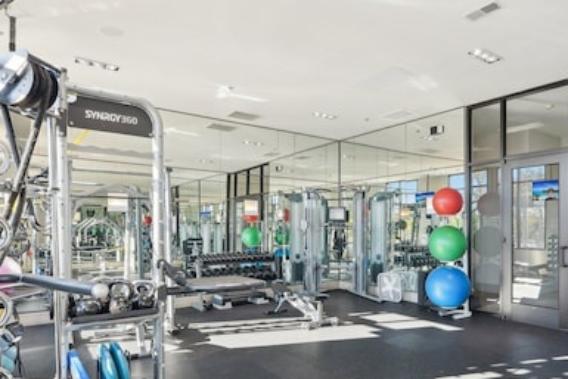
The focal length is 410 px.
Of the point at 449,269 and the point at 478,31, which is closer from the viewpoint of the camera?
the point at 478,31

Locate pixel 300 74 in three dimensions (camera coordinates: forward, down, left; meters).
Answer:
(5.33, -1.40, -0.22)

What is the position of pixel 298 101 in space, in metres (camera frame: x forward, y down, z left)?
(6.42, -1.30, -0.24)

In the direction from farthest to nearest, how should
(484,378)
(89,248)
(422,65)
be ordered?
(89,248)
(422,65)
(484,378)

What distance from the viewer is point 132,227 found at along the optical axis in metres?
6.25

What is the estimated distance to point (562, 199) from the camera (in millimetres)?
5178

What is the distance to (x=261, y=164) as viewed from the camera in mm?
9103

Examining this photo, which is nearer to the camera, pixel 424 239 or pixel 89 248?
pixel 89 248

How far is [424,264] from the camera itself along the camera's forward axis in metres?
7.77

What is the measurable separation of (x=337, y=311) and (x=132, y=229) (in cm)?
338

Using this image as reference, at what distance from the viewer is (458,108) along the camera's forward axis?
21.8ft

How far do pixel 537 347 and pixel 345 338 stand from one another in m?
2.13

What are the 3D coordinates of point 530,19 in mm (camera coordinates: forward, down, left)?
(3856, -1540, -2272)

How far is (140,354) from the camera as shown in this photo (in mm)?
4192

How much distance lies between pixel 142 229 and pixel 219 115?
2.28 metres

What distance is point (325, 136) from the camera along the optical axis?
871cm

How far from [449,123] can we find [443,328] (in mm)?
3524

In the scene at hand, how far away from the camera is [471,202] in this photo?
20.8 feet

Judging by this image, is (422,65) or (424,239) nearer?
(422,65)

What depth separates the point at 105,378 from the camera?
2.79 m

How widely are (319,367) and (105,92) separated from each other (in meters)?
2.92

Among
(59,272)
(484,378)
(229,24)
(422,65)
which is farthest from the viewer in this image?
(422,65)

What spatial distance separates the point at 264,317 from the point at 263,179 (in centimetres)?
381
